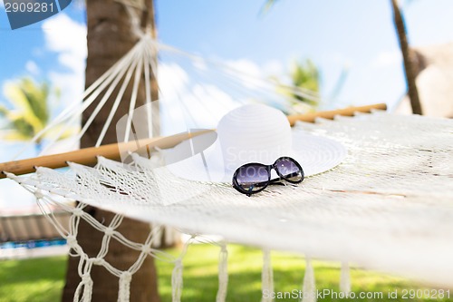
Ignore everything else; how wide is the hat crown at [254, 135]? Answer: About 158mm across.
Please estimate the real-world length of the hat brim at [301, 151], taking its longest visible dimension. Answer: I'd guess 417mm.
What's the actual width across the dark sunglass lens at [252, 178]? Answer: The dark sunglass lens at [252, 178]: about 66mm.
the depth at the sunglasses frame at [268, 175]? Answer: Approximately 1146mm.
The length of the sunglasses frame at [268, 175] is what? Answer: That's around 142mm.
Please tell me how long the white sun hat at [254, 146] is. Answer: 394mm.
Let me check the distance from the dark sunglass lens at [252, 178] to the sunglasses at [263, 175]. Answer: Close to 26mm.
In the real world, how long is the sunglasses at [263, 175]? Answer: Estimated 140mm.
